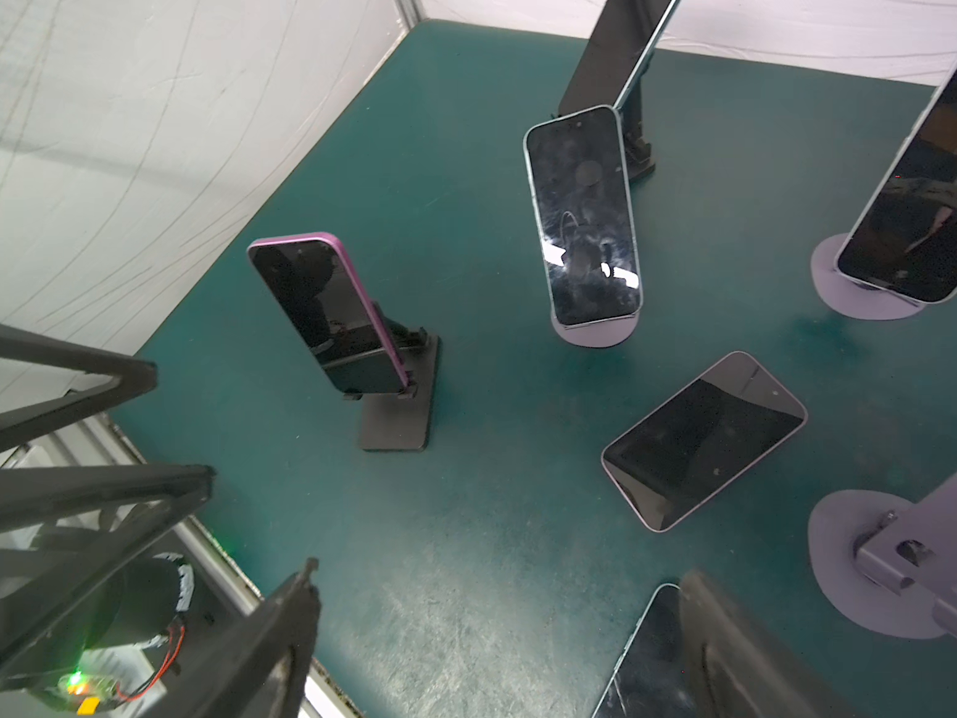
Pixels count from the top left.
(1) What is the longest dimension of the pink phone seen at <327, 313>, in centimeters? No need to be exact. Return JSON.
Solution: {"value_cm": 15}
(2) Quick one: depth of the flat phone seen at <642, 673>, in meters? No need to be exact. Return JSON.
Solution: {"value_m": 0.28}
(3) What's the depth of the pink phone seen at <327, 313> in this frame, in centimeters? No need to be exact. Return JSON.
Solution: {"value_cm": 31}
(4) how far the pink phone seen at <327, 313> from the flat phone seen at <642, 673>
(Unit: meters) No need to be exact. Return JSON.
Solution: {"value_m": 0.32}
